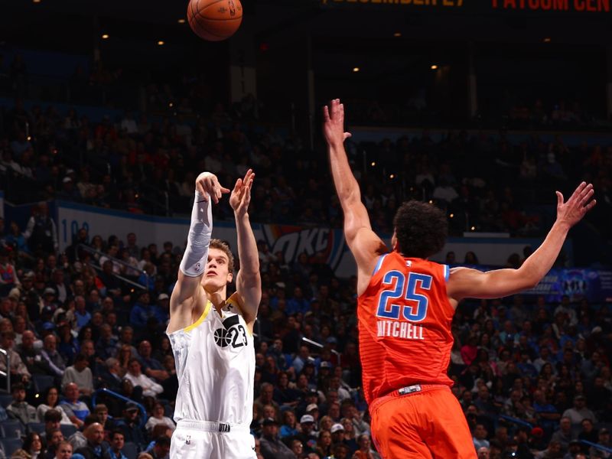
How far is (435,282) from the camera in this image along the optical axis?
561 cm

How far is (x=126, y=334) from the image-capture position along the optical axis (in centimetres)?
1562

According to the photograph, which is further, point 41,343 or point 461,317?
point 461,317

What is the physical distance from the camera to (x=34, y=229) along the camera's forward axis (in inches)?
730

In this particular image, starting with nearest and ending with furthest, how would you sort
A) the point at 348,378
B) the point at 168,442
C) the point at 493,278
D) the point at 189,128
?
the point at 493,278
the point at 168,442
the point at 348,378
the point at 189,128

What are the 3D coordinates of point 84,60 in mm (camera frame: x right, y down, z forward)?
(-6017, -4583, 28906)

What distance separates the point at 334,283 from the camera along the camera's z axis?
21703 mm

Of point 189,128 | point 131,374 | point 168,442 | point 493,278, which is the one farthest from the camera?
point 189,128

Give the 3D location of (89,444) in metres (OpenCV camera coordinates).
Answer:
(-2.53, 2.50, 12.41)

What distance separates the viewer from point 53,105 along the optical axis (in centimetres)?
2356

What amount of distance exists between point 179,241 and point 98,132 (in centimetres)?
292

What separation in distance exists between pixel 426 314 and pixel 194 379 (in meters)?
1.64

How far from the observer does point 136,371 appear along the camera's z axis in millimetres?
15047

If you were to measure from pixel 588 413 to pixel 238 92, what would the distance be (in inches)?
550

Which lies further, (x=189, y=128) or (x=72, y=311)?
(x=189, y=128)

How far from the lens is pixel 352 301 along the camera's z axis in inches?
841

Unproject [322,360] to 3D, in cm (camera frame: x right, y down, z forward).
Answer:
(28, 224, 1816)

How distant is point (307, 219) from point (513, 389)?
684cm

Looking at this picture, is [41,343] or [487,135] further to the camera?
[487,135]

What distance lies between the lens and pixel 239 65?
28844 mm

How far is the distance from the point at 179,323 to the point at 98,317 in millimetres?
9297

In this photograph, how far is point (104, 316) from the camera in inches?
641

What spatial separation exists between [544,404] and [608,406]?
137 cm
